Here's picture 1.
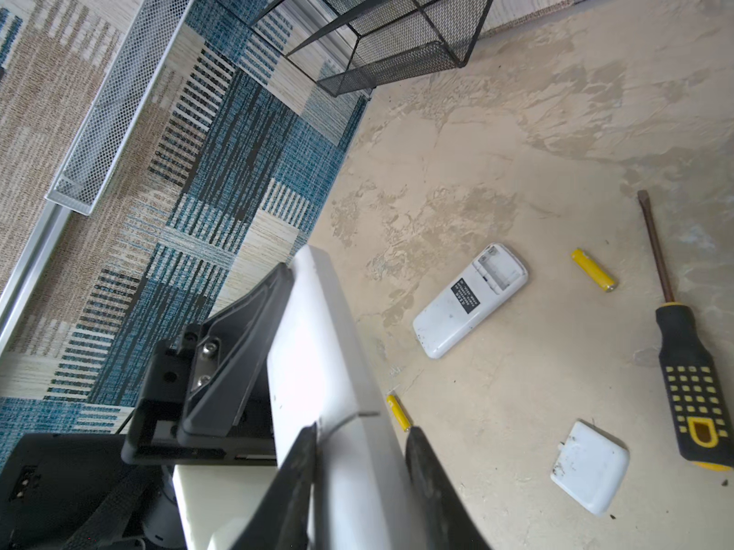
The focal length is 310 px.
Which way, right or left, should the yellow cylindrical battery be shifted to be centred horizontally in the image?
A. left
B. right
A
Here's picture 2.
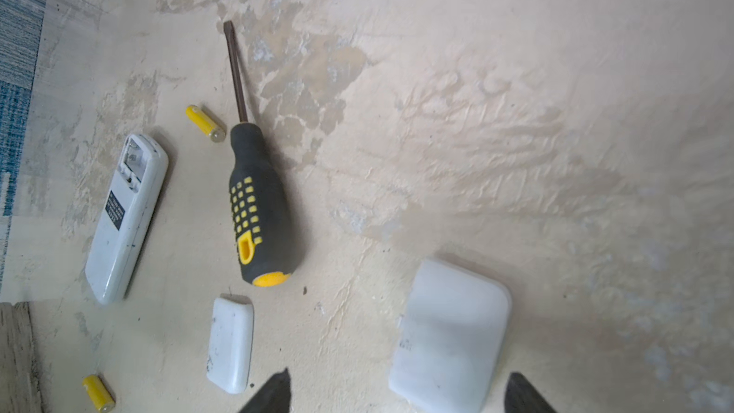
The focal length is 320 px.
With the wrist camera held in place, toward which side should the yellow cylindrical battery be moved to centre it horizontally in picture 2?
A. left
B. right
B
